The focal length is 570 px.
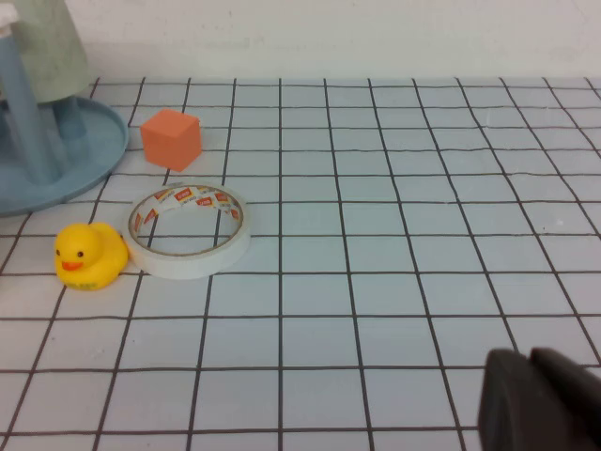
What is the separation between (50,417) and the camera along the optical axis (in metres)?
0.33

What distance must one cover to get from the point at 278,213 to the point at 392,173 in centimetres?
11.9

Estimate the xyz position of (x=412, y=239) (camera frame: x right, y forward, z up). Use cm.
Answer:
(9.5, 45.0, -0.6)

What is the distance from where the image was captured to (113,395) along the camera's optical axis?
337 mm

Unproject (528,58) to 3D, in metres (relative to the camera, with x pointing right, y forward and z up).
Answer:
(0.269, 0.654, 0.198)

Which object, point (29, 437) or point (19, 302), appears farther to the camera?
point (19, 302)

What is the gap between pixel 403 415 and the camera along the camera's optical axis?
1.092ft

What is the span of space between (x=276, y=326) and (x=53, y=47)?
0.922 feet

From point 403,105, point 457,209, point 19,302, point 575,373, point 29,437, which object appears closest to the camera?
point 575,373

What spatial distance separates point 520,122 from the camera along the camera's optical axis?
0.59m

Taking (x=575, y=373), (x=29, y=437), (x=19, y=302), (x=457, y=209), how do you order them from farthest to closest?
(x=457, y=209), (x=19, y=302), (x=29, y=437), (x=575, y=373)

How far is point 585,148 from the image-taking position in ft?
1.83

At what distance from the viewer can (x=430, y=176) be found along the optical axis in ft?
1.69

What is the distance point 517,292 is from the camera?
410 mm

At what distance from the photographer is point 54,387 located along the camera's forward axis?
0.34 metres

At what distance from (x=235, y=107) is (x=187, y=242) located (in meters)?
0.21

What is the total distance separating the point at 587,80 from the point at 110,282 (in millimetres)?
584

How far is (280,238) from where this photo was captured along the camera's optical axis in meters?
0.45

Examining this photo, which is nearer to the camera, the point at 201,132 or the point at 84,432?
the point at 84,432

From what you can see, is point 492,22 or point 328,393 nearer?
point 328,393

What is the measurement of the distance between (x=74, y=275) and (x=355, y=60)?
0.41 m

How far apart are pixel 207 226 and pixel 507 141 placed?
12.30 inches

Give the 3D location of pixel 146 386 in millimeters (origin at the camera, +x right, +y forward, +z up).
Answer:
(-88, 342, -93)
